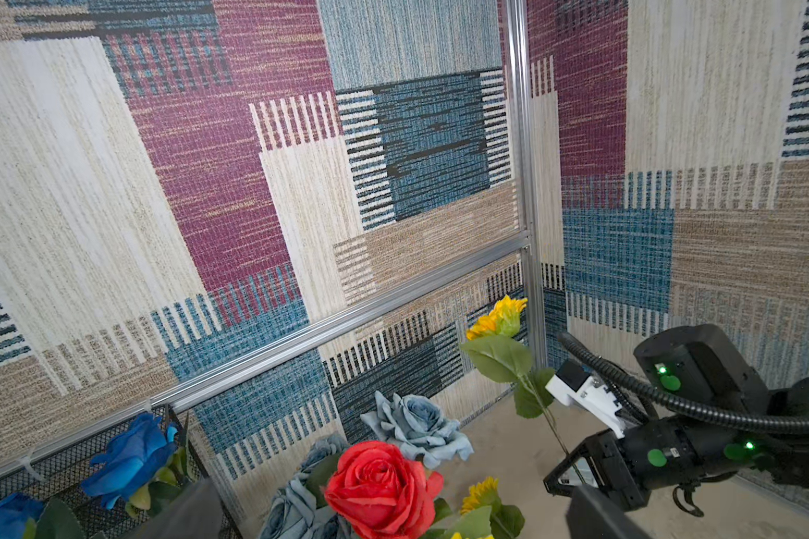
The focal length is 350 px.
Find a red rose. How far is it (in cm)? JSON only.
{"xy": [383, 493], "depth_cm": 24.7}
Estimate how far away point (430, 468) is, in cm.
27.7
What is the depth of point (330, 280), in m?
0.628
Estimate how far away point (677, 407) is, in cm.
29.3
